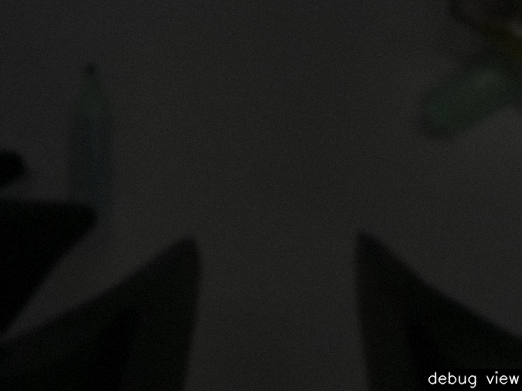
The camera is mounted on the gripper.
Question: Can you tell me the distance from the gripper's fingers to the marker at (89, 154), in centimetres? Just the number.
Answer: 19.1

